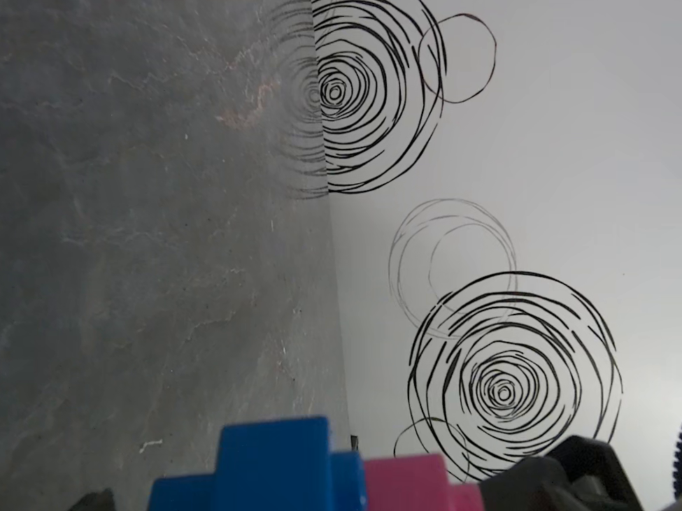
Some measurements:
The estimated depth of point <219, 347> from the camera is 9 in.
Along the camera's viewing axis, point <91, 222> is 5 in out.
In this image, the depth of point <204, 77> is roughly 9 in.
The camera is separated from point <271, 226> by 14 in.
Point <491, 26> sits 27 in from the camera.
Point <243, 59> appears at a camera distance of 12 in.
